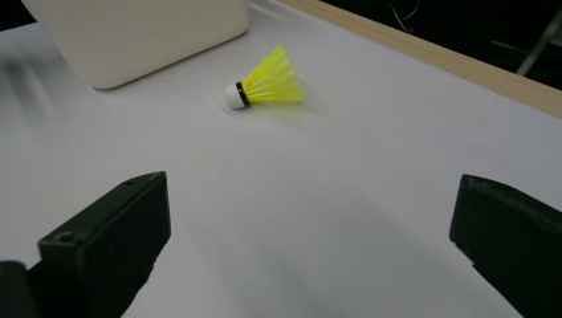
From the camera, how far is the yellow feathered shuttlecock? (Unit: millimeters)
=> 296 millimetres
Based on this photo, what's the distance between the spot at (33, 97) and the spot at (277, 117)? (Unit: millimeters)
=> 303 millimetres
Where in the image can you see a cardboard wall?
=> I don't see the cardboard wall anywhere in the frame.
